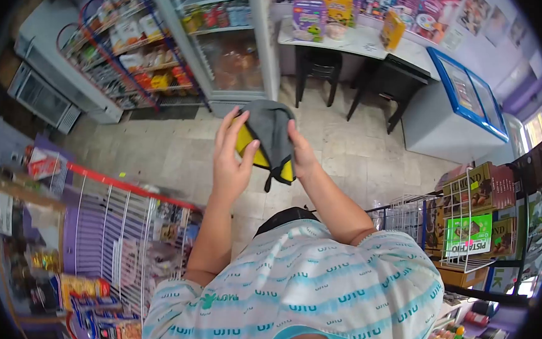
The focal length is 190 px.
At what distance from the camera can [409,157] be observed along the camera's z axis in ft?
4.82

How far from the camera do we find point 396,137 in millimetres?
1560

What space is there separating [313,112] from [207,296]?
5.671 ft

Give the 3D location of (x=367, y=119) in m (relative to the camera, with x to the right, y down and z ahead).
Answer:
(0.929, -0.476, 1.641)

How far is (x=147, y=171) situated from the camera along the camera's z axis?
5.313 ft

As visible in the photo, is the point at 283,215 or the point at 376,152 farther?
the point at 376,152

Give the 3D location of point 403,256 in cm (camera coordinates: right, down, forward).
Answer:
(17.4, 11.3, 18.8)

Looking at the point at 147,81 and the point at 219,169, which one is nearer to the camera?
the point at 219,169

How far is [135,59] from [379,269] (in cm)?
178.1

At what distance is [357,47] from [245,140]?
3.736ft

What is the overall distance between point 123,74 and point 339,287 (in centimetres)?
198.4

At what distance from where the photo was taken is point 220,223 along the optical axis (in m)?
0.32

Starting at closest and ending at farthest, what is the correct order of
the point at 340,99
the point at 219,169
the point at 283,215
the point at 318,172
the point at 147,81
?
1. the point at 219,169
2. the point at 318,172
3. the point at 283,215
4. the point at 147,81
5. the point at 340,99

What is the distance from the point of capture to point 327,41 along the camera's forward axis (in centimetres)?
95.9

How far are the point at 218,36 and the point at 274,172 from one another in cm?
114.1

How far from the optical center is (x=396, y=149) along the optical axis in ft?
5.01

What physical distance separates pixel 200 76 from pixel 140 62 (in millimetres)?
564

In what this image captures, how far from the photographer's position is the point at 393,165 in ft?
4.84

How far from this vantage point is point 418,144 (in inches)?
57.89

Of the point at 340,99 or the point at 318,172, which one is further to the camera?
the point at 340,99

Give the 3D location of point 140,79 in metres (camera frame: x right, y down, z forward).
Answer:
(-1.133, -0.787, 1.262)

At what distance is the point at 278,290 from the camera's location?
21.7 centimetres

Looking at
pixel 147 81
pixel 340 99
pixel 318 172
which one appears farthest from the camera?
pixel 340 99
